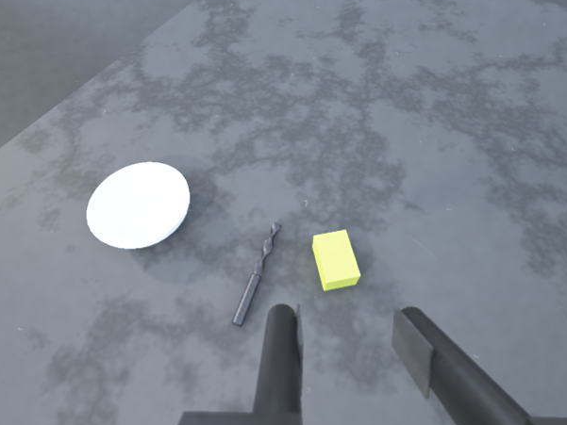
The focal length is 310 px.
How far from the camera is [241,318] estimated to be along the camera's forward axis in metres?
0.23

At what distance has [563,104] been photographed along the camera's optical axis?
0.34m

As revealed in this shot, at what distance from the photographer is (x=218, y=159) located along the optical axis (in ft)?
1.03

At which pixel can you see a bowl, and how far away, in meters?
(139, 205), 0.283 meters

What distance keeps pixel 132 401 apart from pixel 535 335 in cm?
29.0

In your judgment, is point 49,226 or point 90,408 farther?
point 49,226

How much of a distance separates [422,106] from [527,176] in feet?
0.42

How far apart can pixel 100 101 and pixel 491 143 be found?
43.4 cm

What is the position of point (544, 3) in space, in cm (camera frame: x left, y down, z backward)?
(-38.3, -30.8, -44.2)

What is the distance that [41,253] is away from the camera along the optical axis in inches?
10.52

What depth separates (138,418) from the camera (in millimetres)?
204

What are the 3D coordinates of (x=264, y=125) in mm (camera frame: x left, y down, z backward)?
(21, -95, -335)

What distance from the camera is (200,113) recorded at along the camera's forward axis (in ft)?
1.14

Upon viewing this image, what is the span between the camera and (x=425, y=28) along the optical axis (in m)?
0.42

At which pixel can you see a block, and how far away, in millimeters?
(335, 260), 232 millimeters

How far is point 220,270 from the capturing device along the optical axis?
25.3 centimetres

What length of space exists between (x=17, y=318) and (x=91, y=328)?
2.37 inches
